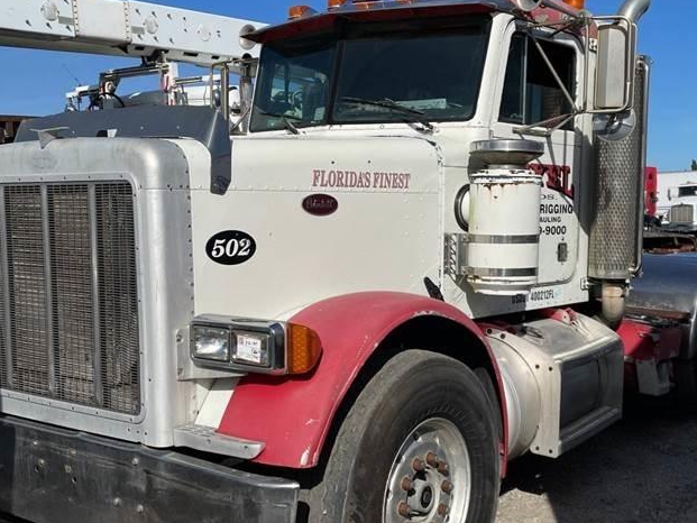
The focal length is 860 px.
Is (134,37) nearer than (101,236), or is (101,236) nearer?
(101,236)

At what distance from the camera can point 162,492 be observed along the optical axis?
3031 mm

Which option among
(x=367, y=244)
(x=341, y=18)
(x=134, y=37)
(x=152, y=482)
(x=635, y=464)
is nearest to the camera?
(x=152, y=482)

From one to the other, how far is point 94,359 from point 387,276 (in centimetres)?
133

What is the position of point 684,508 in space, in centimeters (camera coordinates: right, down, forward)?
(187, 138, 469)

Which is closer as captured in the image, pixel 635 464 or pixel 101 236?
pixel 101 236

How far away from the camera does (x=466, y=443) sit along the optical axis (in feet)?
12.2

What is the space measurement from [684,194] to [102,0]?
28282 millimetres

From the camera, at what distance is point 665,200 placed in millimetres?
33126

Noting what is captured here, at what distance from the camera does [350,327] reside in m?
3.22

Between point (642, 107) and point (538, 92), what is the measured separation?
3.12ft

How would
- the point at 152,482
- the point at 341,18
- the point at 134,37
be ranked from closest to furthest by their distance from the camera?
the point at 152,482 → the point at 341,18 → the point at 134,37

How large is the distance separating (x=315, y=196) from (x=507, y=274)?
1050 millimetres

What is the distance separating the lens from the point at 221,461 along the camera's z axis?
10.7 ft

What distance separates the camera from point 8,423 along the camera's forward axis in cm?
347

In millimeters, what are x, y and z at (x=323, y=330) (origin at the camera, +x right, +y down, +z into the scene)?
(-91, 257, 3220)

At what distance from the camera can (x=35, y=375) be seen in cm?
352

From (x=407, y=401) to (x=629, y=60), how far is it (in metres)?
2.14

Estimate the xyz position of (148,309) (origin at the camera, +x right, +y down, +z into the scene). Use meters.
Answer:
(-0.70, 0.17, 3.09)

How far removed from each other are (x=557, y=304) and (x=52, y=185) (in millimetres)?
3001

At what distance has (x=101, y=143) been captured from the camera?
10.4ft

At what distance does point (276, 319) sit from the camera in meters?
3.44

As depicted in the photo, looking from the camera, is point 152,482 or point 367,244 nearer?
point 152,482
